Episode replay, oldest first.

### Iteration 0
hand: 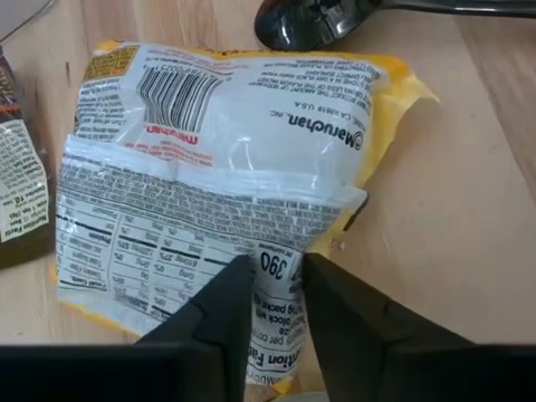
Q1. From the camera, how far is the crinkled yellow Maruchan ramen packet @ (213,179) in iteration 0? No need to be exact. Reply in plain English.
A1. It's 110 mm away.

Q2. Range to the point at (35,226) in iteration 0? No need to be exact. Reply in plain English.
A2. It's roughly 188 mm from the lens.


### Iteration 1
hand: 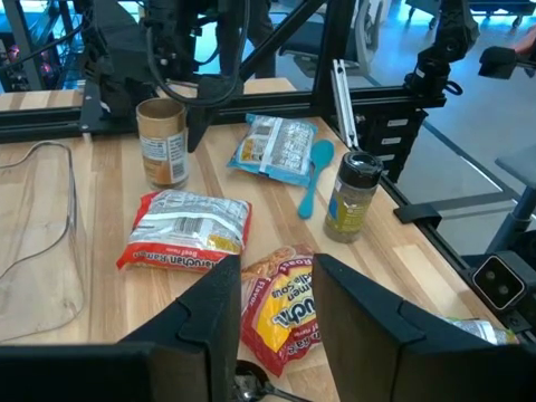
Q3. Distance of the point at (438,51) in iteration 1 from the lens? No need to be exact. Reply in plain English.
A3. It's roughly 689 mm from the lens.

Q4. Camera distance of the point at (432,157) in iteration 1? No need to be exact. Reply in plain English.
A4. I'd estimate 2170 mm.


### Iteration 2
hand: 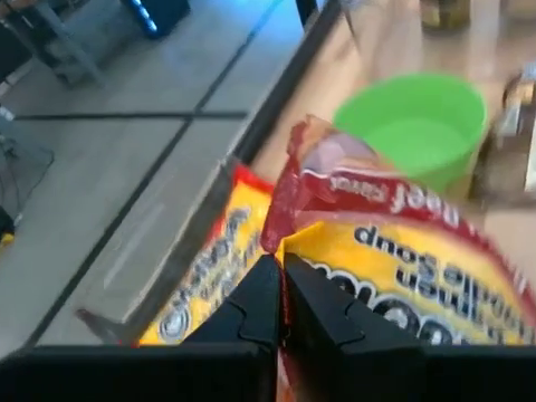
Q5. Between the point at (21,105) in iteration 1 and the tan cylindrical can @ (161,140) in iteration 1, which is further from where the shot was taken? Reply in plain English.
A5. The point at (21,105) in iteration 1 is deeper.

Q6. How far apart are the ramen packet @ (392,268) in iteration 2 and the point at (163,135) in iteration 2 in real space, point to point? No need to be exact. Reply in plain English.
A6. About 2379 mm, straight-line.

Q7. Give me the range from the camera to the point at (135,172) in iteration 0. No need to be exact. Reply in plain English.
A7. 120 mm.

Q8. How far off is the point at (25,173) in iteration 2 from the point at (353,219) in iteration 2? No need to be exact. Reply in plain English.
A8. I get 3258 mm.

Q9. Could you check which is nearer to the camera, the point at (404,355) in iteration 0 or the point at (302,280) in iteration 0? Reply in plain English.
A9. Looks like the point at (404,355) in iteration 0.

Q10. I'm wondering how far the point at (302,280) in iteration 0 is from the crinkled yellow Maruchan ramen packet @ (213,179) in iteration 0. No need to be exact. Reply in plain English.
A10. Looks like 40 mm.

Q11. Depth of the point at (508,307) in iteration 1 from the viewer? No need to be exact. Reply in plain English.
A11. Around 368 mm.

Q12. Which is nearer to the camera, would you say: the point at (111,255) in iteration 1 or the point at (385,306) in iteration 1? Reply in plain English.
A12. Should be the point at (385,306) in iteration 1.

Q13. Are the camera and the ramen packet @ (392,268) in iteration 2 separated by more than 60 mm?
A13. Yes

